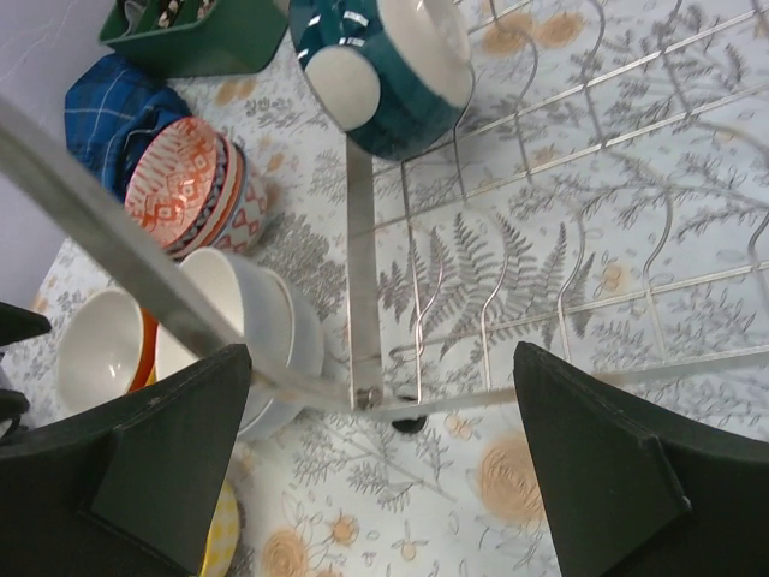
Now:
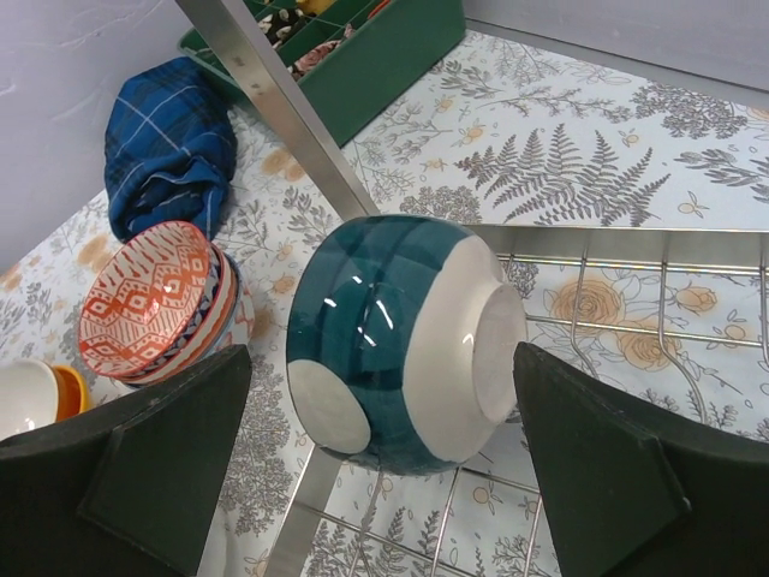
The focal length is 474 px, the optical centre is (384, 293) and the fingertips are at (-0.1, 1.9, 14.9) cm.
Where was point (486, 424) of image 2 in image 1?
[460, 66]
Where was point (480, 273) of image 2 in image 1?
out of view
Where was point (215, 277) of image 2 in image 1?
[223, 156]
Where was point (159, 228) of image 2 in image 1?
[158, 140]
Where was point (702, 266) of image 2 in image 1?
out of view
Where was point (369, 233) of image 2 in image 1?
out of view
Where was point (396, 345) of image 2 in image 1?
[370, 3]
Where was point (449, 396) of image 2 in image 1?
[423, 37]
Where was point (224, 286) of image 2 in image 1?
[231, 162]
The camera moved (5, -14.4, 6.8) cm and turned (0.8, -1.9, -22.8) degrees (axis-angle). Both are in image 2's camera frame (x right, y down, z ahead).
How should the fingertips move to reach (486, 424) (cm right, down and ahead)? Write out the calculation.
Same point in image 1: (460, 66)
Lens distortion: small
Without the rotation = (460, 66) rotated by (-0.8, 1.9, 22.8) degrees = (557, 122)
Shift in y = 122 − 424 = -302 px
Pixels from centre = 122 − 293 = -171 px
Depth = (focal length × move down − pixels from centre × move ahead) / shift = (474 × (-14.4) − (-171) × 6.8) / (-302) = (-6825.6 − (-1162.8)) / (-302) = -5662.8 / (-302) = 18.8 cm
Right of the camera = (x − centre x) × depth / focal length = (486 − 384) × 18.8 / 474 = 4.0 cm
Down from the camera = (y − centre y) × depth / focal length = (424 − 293) × 18.8 / 474 = 5.2 cm
From the fingertips = (right, down, depth) − fingertips = (4.0, 5.2, 18.8) − (-0.1, 1.9, 14.9) = (4.1, 3.3, 3.9) cm
Would closing now pinch that exact spot? no
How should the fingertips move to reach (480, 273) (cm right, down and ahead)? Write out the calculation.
Same point in image 1: out of view, so can't triangulate
Depth ≈ 17.7 cm
Right of the camera = (x − centre x) × depth / focal length = (480 − 384) × 17.7 / 474 = 3.6 cm
Down from the camera = (y − centre y) × depth / focal length = (273 − 293) × 17.7 / 474 = -0.7 cm
From the fingertips = (right, down, depth) − fingertips = (3.6, -0.7, 17.7) − (-0.1, 1.9, 14.9) = (3.7, -2.6, 2.8) cm
Would closing now pinch that exact spot? no
